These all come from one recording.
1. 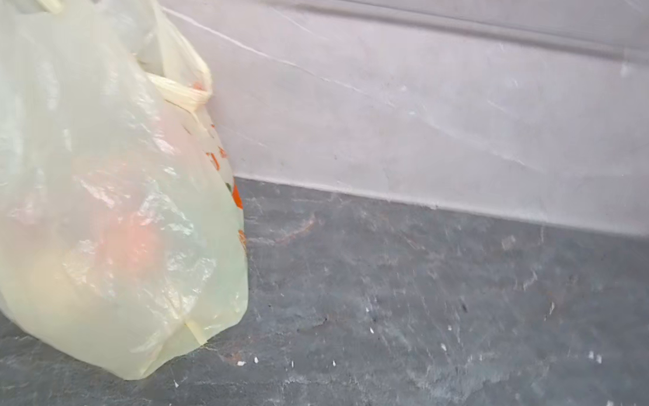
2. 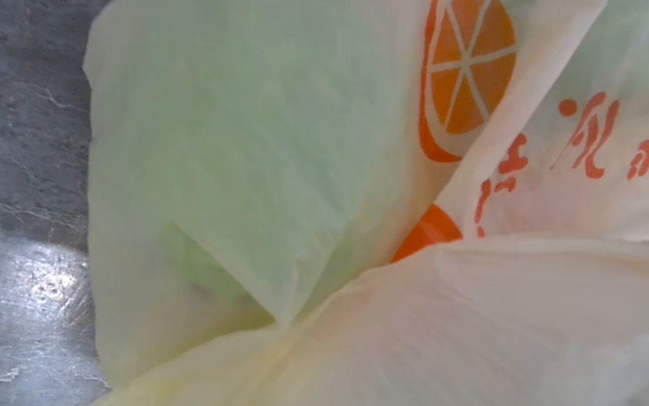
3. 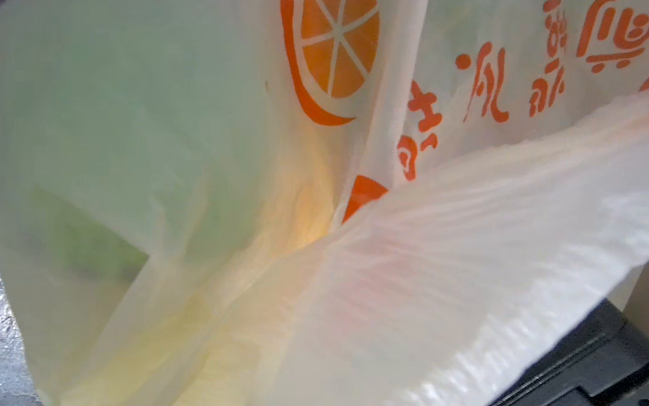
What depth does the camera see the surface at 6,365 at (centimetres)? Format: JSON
{"answer_cm": 12.0}

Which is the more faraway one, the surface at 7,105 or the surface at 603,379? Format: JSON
{"answer": "surface at 603,379"}

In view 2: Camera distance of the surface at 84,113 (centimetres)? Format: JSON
{"answer_cm": 10.1}

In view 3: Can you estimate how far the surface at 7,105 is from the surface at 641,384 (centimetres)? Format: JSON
{"answer_cm": 19.1}

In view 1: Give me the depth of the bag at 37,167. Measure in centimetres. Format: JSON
{"answer_cm": 24.1}

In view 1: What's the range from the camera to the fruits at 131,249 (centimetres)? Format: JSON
{"answer_cm": 28.6}

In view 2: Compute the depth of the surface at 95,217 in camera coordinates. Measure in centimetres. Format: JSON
{"answer_cm": 11.1}

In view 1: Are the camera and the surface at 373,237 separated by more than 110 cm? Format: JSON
{"answer": false}

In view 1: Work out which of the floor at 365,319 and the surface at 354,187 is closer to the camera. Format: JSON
{"answer": "floor at 365,319"}

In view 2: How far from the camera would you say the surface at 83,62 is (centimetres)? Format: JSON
{"answer_cm": 9.7}

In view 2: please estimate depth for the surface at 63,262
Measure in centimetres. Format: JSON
{"answer_cm": 11.1}

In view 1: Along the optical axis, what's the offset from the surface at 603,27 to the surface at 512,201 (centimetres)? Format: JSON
{"answer_cm": 12.5}

